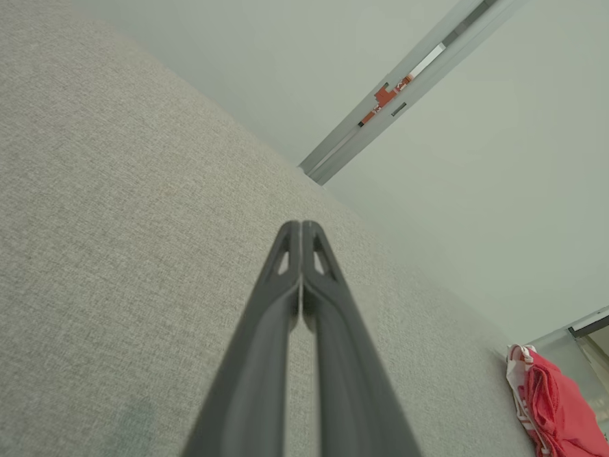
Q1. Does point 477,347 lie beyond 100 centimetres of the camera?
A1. No.

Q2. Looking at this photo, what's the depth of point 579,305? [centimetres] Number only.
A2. 103.7

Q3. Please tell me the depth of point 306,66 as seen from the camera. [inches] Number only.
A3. 25.5

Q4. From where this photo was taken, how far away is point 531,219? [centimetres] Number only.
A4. 84.6

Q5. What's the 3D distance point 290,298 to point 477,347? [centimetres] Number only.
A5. 50.7

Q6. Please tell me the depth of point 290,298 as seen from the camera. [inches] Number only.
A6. 3.0

